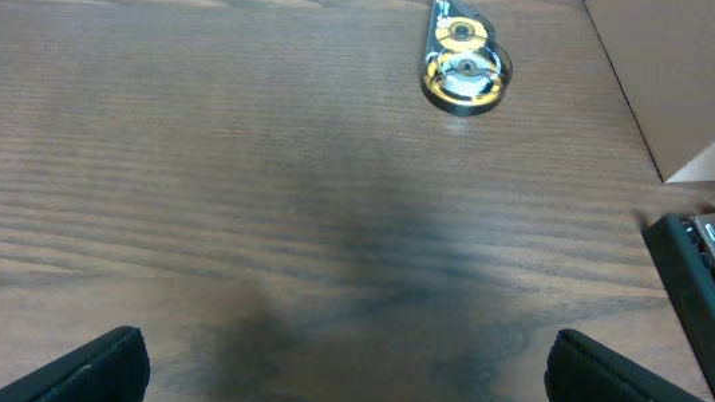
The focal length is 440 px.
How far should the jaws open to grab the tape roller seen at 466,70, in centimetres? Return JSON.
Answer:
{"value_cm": 4.5}
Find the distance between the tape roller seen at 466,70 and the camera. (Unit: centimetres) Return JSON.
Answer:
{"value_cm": 22.9}
